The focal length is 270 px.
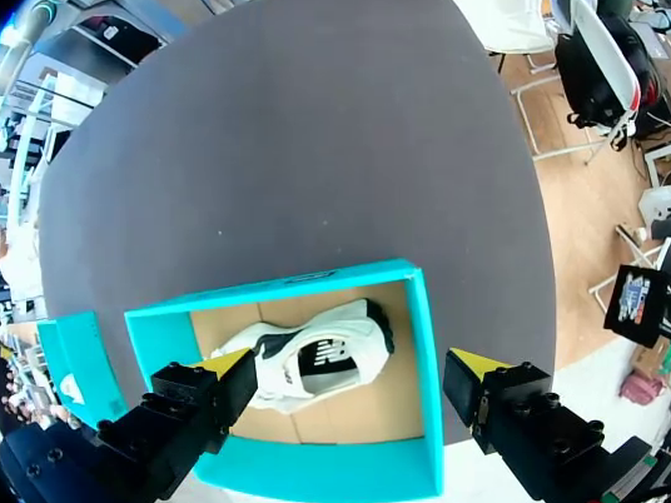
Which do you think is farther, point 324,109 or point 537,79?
point 537,79

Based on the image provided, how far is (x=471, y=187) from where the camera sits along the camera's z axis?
324mm

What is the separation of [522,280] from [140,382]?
80.4 centimetres

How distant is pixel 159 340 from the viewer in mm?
316

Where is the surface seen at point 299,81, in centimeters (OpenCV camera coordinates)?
(-6.2, -27.4, 36.3)

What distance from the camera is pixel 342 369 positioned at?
305 mm

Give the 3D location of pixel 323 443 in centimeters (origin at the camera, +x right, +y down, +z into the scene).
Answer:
(-2.5, 32.5, 36.2)

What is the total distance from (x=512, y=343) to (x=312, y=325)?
29.7 centimetres

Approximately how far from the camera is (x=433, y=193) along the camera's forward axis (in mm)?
333

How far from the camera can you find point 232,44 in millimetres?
387

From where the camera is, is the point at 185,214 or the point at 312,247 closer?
the point at 312,247

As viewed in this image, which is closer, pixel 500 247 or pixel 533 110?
pixel 500 247

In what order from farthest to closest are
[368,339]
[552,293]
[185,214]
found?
[185,214] → [552,293] → [368,339]

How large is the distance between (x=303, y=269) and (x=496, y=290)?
0.275 m

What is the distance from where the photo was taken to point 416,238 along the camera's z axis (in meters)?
0.339

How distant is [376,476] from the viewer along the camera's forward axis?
26.8cm

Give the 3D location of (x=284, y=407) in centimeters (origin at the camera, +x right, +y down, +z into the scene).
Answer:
(-6.1, 17.9, 26.4)

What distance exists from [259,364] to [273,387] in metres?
0.032

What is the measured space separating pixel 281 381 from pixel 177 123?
1.603ft

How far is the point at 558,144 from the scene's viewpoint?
3.016ft

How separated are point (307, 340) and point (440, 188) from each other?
0.257m

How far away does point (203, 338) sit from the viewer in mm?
395

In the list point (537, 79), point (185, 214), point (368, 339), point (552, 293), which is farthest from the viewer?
point (537, 79)
